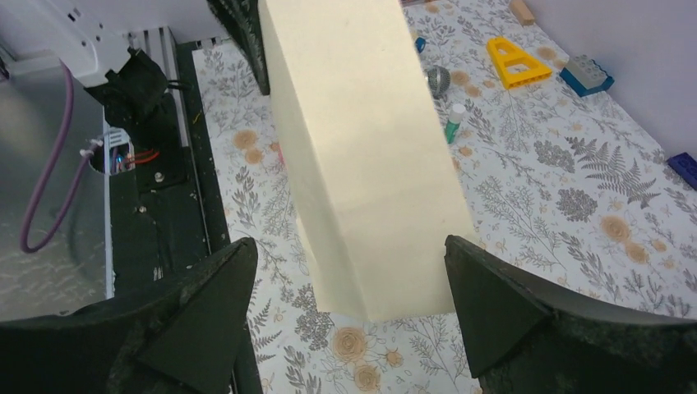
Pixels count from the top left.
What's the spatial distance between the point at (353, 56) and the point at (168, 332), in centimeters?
14.7 cm
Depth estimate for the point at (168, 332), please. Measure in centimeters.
7.9 cm
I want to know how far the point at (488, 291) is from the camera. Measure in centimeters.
10.3 cm
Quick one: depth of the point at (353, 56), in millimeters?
177 mm
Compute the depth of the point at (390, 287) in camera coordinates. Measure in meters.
0.169 m
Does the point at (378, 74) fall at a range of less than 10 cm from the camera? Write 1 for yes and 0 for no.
0
